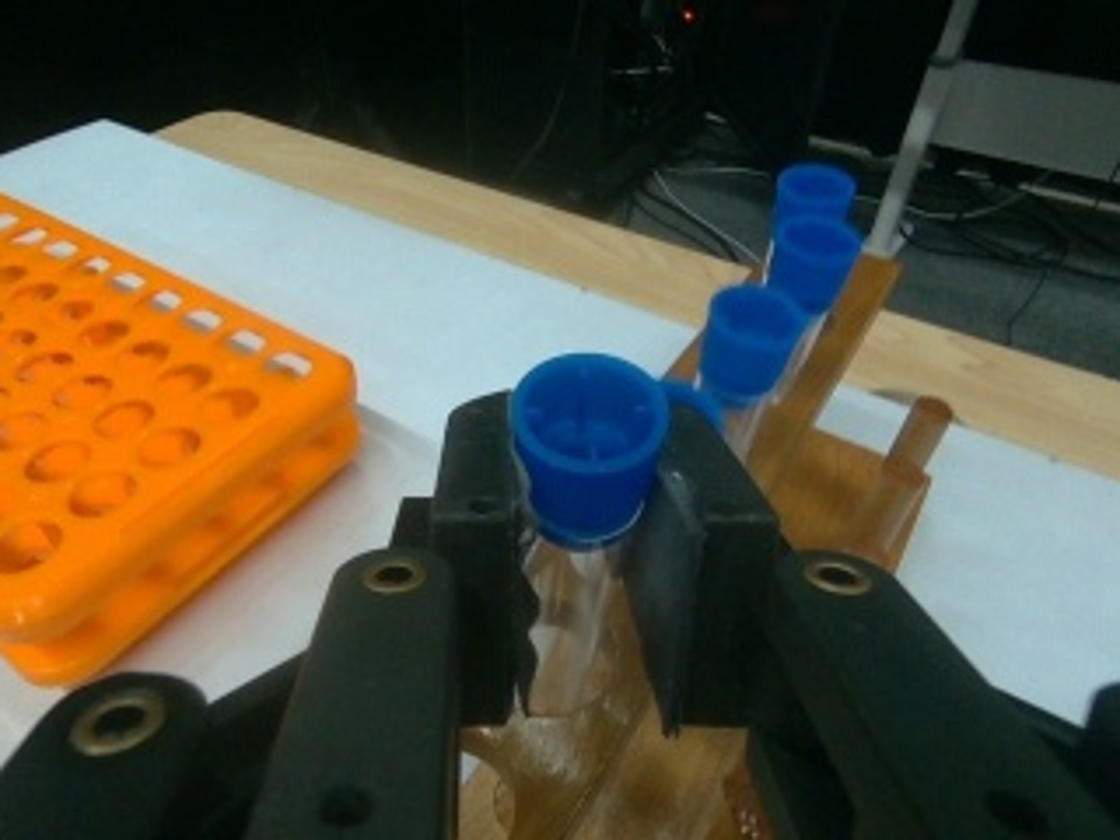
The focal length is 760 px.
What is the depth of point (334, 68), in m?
1.475
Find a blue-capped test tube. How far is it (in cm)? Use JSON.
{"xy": [586, 411], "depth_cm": 9.2}
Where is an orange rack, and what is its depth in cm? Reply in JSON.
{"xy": [68, 421], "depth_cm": 22.8}
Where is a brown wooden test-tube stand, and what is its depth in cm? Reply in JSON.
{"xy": [582, 778], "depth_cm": 9.4}
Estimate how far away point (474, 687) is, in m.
0.080
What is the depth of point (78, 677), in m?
0.201
